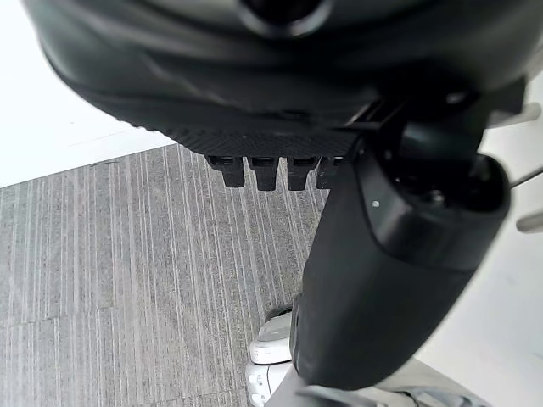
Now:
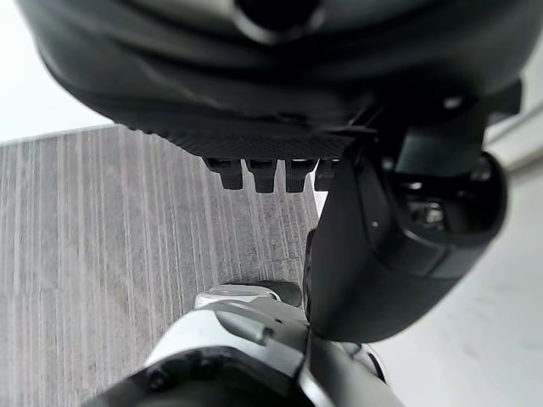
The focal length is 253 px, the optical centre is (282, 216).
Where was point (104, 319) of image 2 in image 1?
[156, 334]
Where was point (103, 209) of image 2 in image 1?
[150, 228]
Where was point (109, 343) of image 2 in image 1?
[160, 359]
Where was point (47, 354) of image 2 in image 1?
[104, 369]
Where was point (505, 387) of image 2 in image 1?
out of view
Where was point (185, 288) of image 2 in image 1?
[229, 302]
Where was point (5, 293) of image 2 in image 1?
[66, 312]
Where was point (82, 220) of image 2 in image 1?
[133, 240]
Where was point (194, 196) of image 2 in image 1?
[233, 211]
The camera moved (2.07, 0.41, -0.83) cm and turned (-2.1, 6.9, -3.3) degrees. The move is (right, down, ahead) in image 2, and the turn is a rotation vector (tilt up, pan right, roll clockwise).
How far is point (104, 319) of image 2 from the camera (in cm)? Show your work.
Match in image 1: (156, 334)
Lens distortion: small
With the camera's turn undone = (156, 334) rotated by (2.1, -6.9, 3.3) degrees = (111, 322)
Disparity in x = 111 − 104 = 7 px, too small to triangulate
Estimated depth ≈ 56.8 cm
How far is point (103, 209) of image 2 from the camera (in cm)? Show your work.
Match in image 1: (150, 228)
Lens distortion: small
With the camera's turn undone = (150, 228) rotated by (2.1, -6.9, 3.3) degrees = (108, 210)
Disparity in x = 108 − 103 = 5 px, too small to triangulate
Estimated depth ≈ 61.5 cm
